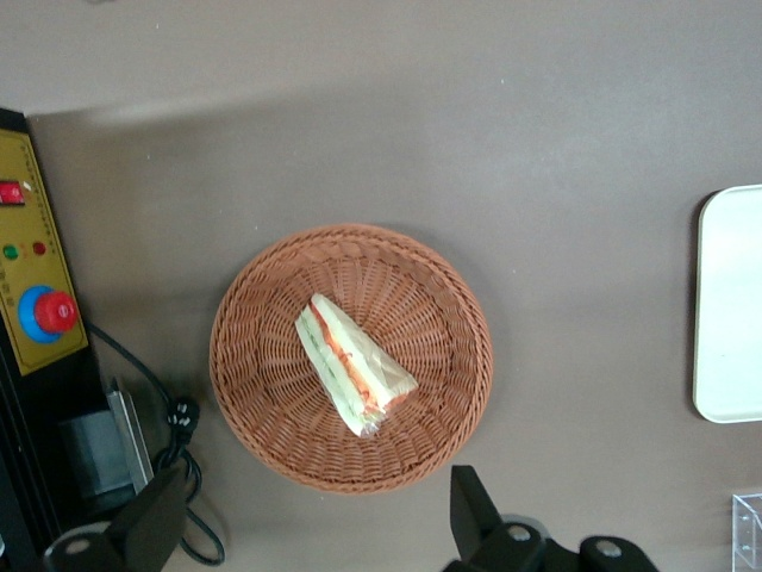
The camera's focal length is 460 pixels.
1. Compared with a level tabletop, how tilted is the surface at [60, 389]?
86°
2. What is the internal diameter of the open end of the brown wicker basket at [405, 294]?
26.4 centimetres
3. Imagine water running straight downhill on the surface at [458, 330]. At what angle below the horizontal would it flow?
51°
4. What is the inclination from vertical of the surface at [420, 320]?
82°
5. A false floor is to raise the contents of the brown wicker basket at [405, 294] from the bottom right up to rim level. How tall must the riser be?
4.6 centimetres
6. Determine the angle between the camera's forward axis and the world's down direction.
9°
